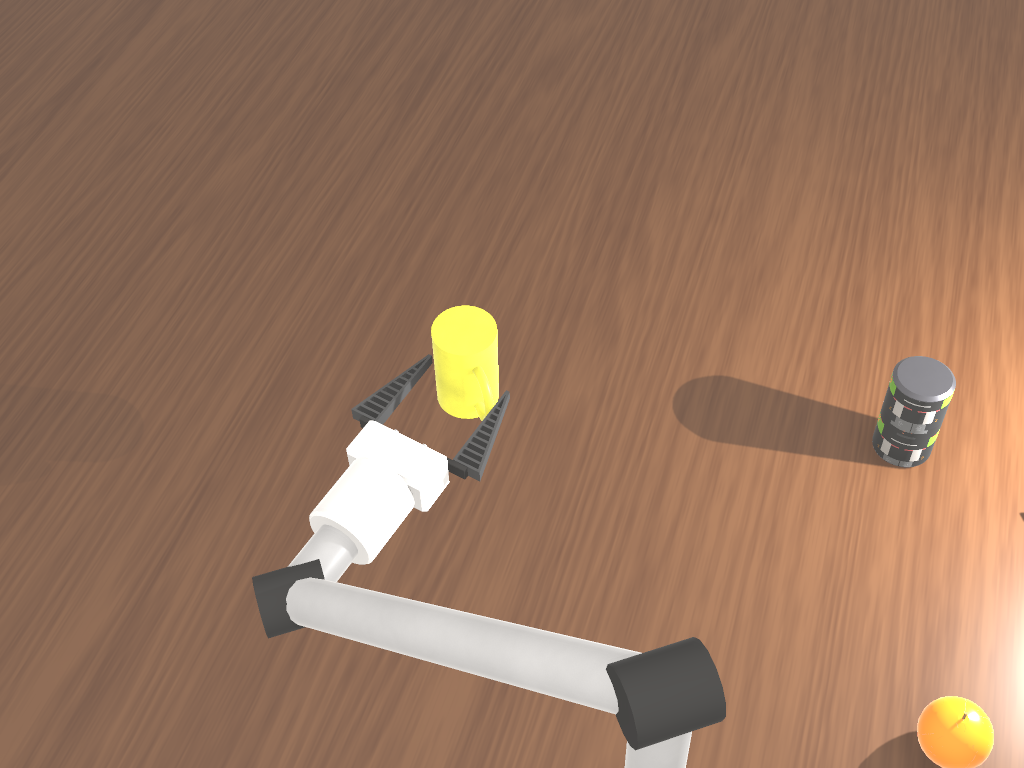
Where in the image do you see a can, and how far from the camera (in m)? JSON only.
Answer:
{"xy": [913, 411], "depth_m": 1.291}

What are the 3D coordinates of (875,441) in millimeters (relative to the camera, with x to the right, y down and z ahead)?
(414, 65, 1372)

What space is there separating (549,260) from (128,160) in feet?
2.17

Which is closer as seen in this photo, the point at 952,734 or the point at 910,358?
the point at 952,734

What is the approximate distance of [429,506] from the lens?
1.18 metres

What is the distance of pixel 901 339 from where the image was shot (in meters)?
1.50

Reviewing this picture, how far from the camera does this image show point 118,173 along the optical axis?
1759mm

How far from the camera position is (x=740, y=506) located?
1337 mm

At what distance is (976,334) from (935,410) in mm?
261

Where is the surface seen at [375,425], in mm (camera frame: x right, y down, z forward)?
(-135, 41, 1189)

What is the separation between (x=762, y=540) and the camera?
130.6cm

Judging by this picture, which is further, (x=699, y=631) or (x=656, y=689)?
(x=699, y=631)

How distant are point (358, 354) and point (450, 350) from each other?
0.33m

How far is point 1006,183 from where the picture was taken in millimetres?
1685

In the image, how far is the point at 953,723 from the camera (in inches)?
43.19

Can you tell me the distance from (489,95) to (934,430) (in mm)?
886

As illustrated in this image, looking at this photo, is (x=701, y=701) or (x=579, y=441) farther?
(x=579, y=441)

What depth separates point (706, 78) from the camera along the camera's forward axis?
187.1 centimetres
